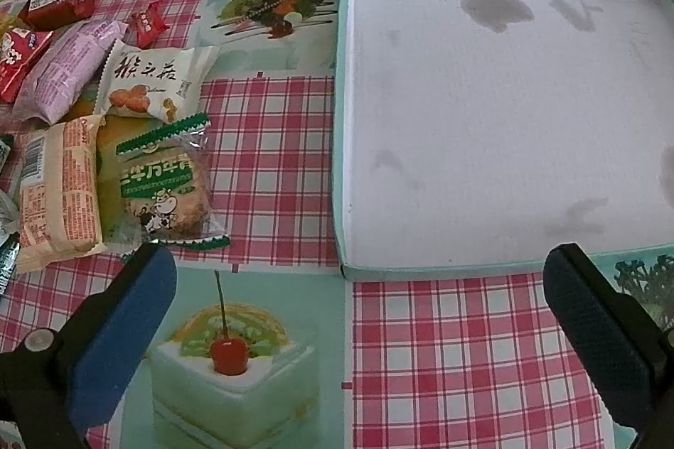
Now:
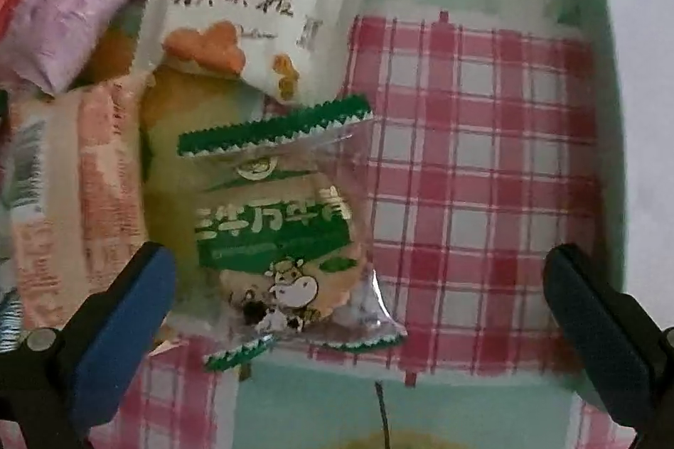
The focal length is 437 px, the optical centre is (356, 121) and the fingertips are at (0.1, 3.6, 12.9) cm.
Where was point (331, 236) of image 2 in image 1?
[184, 177]
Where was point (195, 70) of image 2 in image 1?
[126, 112]
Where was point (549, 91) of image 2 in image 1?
[319, 105]
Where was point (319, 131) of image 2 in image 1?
[184, 133]
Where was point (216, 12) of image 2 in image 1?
[136, 80]
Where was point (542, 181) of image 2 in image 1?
[311, 153]
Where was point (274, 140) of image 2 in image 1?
[161, 139]
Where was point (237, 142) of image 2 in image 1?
[144, 143]
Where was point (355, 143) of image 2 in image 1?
[207, 144]
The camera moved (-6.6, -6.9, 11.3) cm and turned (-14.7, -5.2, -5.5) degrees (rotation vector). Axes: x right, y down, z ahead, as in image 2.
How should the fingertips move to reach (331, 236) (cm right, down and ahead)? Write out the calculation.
In image 1: (184, 177)
Lens distortion: small
With the camera's turn undone = (184, 177) rotated by (14.7, 5.2, 5.5) degrees = (229, 50)
Disparity in y = 50 - 236 = -186 px
Pixels from centre = 50 - 121 = -71 px
Depth = (focal length * move down - pixels from centre * move ahead) / disparity = (437 * (-6.9) - (-71) * 11.3) / (-186) = (-3015.3 - (-802.3)) / (-186) = -2213 / (-186) = 11.9 cm
Right of the camera = (x - centre x) * depth / focal length = (331 - 356) * 11.9 / 437 = -0.7 cm
Down from the camera = (y - centre y) * depth / focal length = (236 - 121) * 11.9 / 437 = 3.1 cm
From the fingertips = (right, down, depth) - fingertips = (-0.7, 3.1, 11.9) - (0.1, 3.6, 12.9) = (-0.8, -0.5, -1.0) cm
Between the fingers? yes
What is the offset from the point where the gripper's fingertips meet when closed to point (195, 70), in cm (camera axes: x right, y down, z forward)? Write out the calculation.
In image 1: (126, 112)
Lens distortion: significant, but it mostly cancels in the depth
With the camera's turn undone = (126, 112) rotated by (14.7, 5.2, 5.5) degrees = (173, -21)
Disparity in y = -21 - 70 = -91 px
Pixels from centre = -21 - 121 = -142 px
Depth = (focal length * move down - pixels from centre * move ahead) / disparity = (437 * (-6.9) - (-142) * 11.3) / (-91) = (-3015.3 - (-1604.6)) / (-91) = -1410.7 / (-91) = 15.5 cm
Right of the camera ~ -6.0 cm
Down from the camera ~ -1.9 cm
From the fingertips = (right, down, depth) - fingertips = (-6.0, -1.9, 15.5) - (0.1, 3.6, 12.9) = (-6.1, -5.5, 2.6) cm
Between the fingers? no
